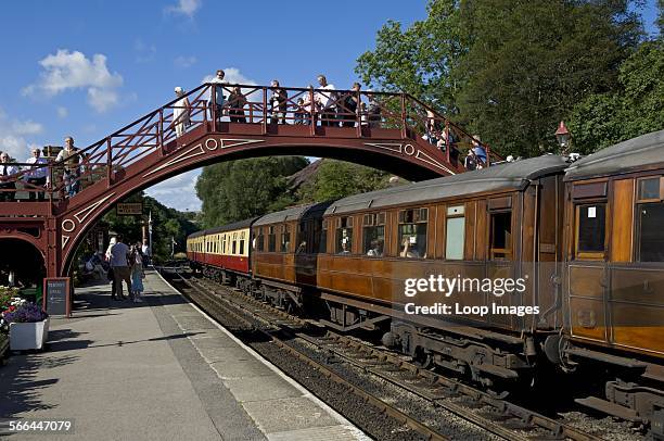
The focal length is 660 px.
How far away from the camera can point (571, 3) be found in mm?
32781

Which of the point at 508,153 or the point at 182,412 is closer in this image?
the point at 182,412

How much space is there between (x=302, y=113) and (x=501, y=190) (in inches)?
460

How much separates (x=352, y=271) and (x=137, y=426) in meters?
6.71

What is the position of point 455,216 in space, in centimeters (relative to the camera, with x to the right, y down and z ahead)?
(177, -5, 946)

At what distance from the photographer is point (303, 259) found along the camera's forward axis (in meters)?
16.8

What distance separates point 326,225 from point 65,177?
8175 millimetres

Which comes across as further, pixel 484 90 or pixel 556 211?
pixel 484 90

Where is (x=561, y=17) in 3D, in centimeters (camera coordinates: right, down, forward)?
(1074, -947, 3075)

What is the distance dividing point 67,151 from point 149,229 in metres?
34.9

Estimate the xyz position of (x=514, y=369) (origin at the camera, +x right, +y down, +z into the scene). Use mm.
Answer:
(2286, 1865, 8211)

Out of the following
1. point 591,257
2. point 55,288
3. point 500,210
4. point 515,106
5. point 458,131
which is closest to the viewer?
point 591,257

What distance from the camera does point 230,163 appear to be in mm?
77812

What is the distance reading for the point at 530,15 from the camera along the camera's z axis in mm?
31109

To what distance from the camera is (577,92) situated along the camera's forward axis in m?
30.1

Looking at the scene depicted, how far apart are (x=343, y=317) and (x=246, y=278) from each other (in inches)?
460

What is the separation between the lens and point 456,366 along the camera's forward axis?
376 inches

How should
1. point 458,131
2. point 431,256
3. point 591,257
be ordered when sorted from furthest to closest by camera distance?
1. point 458,131
2. point 431,256
3. point 591,257

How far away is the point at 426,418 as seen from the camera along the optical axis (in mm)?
8258

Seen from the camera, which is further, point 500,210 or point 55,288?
point 55,288

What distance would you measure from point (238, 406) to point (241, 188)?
64940 mm

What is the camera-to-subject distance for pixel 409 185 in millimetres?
11898

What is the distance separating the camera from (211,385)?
9.27m
